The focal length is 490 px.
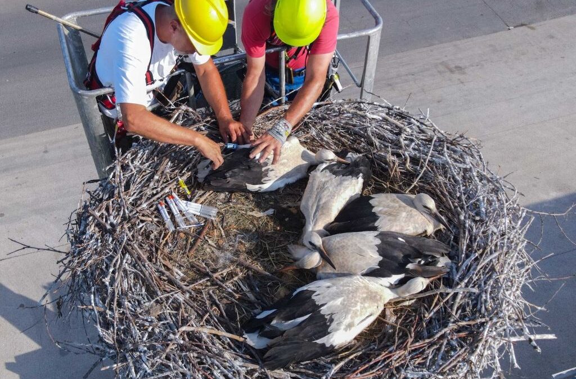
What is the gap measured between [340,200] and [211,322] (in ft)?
4.08

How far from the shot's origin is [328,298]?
2926mm

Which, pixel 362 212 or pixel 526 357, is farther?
pixel 526 357

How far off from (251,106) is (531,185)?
398cm

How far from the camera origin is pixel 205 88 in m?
3.90

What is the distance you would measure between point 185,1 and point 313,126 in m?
1.57

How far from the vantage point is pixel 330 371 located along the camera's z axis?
287 centimetres

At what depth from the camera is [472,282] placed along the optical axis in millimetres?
3168

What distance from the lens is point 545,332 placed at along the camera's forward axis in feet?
15.9

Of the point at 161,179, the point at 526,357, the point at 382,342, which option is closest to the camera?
the point at 382,342

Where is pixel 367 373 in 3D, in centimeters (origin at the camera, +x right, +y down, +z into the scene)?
(47, 108, 286)

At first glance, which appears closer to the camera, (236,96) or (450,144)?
(450,144)

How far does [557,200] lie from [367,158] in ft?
10.6

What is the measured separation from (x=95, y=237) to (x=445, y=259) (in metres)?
2.38

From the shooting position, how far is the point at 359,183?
3629 millimetres

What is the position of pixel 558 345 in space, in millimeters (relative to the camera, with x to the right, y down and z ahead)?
(2617, 1511, 4715)

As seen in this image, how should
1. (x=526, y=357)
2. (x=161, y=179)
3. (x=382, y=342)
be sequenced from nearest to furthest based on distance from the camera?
(x=382, y=342), (x=161, y=179), (x=526, y=357)

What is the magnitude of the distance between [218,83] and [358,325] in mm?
2160

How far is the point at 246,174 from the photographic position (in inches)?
145

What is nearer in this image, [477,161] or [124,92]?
[124,92]

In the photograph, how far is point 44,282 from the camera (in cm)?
525

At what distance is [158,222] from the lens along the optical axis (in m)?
3.62

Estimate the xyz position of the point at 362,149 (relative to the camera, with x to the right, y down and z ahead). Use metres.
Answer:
(0.63, -0.34, 4.14)
